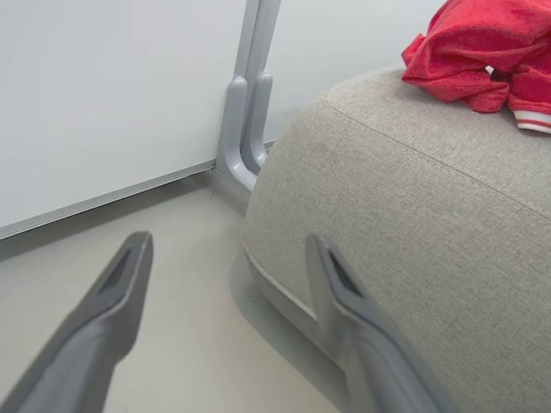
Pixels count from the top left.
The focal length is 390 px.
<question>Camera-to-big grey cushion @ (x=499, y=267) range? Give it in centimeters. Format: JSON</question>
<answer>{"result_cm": 31.6}</answer>
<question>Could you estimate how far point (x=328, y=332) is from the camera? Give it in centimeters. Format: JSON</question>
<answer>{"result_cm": 8.9}</answer>
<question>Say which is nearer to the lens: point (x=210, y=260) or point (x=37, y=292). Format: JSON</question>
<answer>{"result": "point (x=37, y=292)"}</answer>
